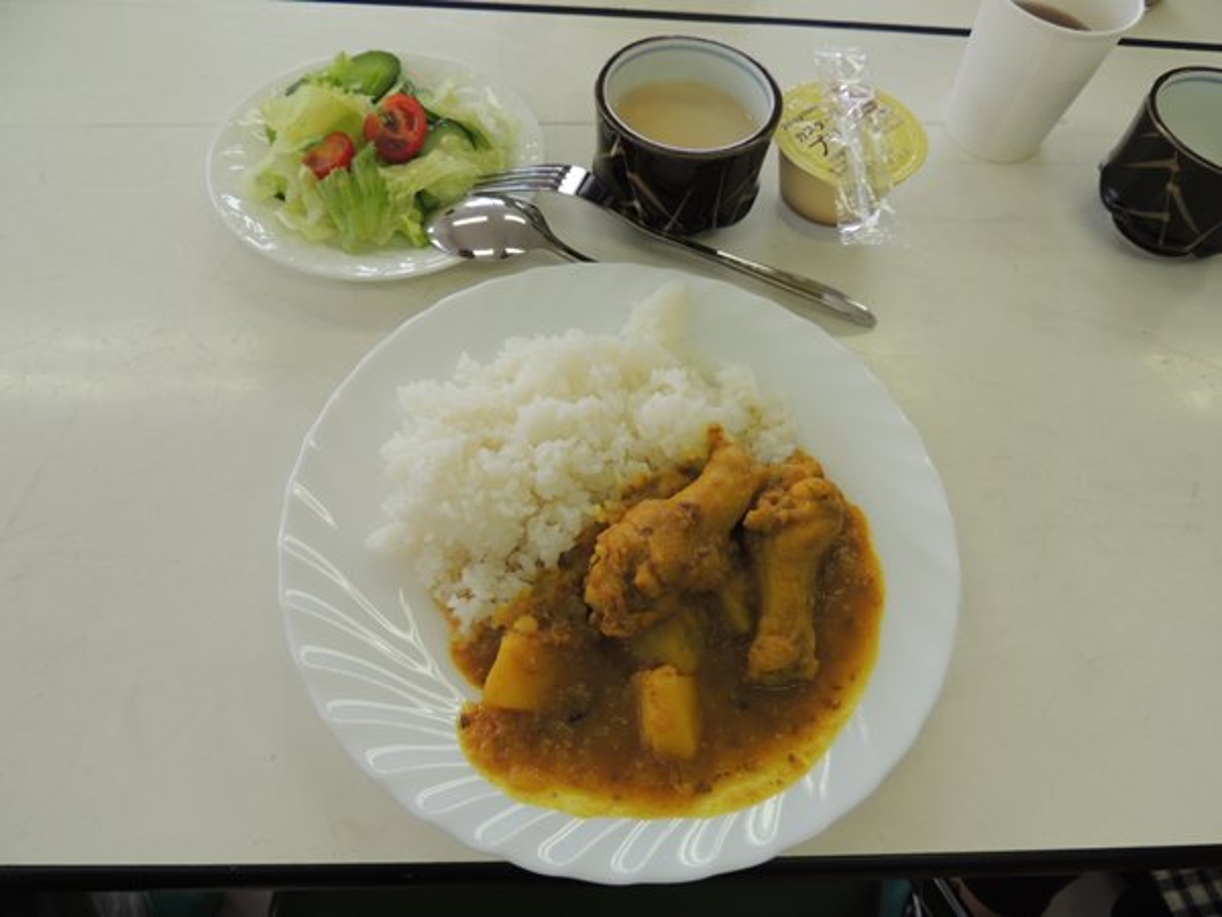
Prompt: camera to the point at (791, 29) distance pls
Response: 683mm

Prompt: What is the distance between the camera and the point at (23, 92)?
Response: 608mm

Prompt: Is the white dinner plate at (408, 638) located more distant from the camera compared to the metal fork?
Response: no

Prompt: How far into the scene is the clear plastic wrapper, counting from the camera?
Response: 570mm

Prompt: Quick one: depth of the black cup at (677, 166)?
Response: 529mm

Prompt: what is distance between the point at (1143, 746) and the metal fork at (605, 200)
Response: 321mm

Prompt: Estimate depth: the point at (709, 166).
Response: 527mm

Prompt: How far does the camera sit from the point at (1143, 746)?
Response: 460mm

